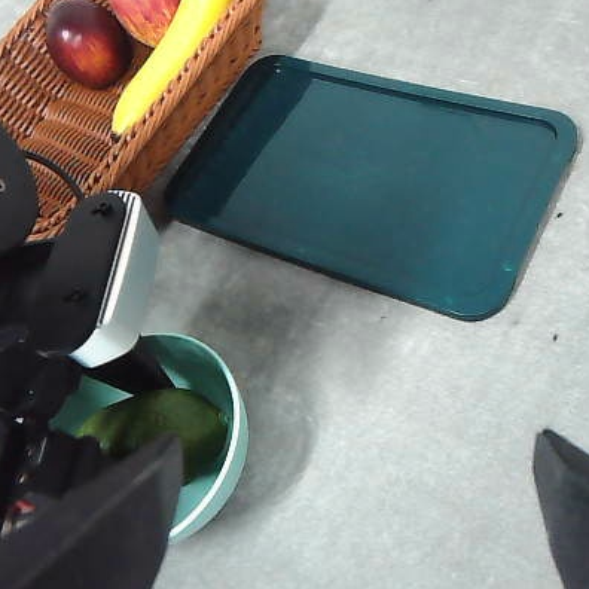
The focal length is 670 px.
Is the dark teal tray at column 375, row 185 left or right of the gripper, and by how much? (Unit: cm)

1.3 centimetres right

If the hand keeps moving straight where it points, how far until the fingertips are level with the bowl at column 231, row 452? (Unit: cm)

18.2 centimetres

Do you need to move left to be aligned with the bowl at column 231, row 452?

Yes

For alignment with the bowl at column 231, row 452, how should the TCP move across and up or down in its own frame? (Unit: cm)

6.4 centimetres left / 12.6 centimetres down

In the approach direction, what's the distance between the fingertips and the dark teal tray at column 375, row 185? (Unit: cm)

35.5 centimetres

